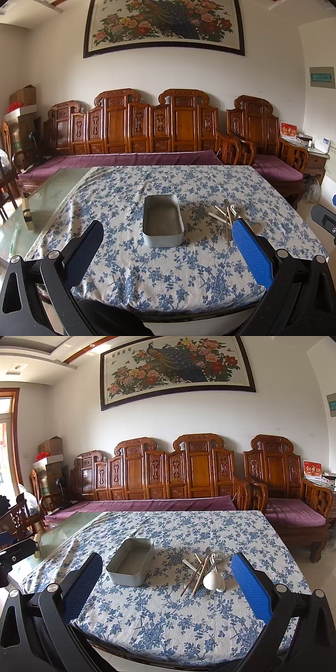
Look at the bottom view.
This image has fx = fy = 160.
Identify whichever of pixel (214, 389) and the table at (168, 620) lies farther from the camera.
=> Pixel (214, 389) is further away.
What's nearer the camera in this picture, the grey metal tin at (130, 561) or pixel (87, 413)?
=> Closer: the grey metal tin at (130, 561)
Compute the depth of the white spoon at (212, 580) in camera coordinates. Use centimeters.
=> About 40.0 cm from the camera.
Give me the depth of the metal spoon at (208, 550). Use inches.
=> 22.3 in or so.
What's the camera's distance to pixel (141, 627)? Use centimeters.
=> About 29.9 cm from the camera.
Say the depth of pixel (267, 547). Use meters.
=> Close to 0.536 m.
